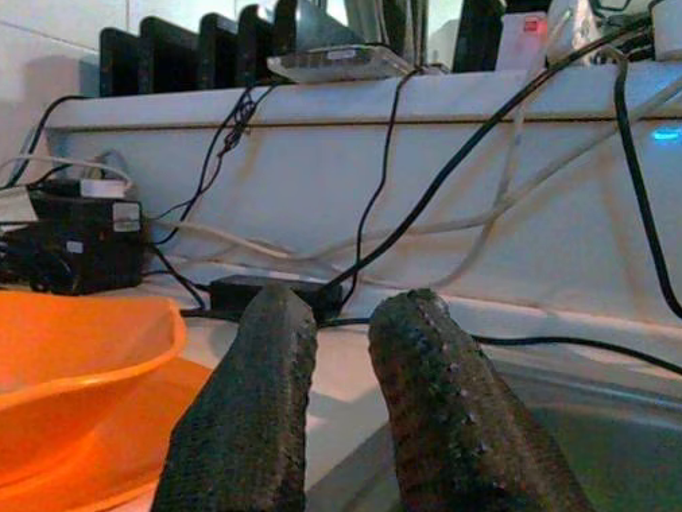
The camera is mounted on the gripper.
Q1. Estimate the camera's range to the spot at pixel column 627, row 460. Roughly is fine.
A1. The camera is 367 millimeters from the spot at pixel column 627, row 460.

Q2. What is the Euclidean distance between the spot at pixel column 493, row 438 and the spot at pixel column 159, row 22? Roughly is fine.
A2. They're about 776 millimeters apart.

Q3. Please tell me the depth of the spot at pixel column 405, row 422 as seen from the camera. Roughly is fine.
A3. It's roughly 80 millimeters from the lens.

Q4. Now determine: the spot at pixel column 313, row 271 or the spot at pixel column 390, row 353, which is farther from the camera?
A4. It would be the spot at pixel column 313, row 271.

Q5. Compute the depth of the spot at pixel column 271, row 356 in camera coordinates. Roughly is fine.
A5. The camera is 74 millimeters from the spot at pixel column 271, row 356.

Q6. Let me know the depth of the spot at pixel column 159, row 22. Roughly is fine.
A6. About 713 millimeters.

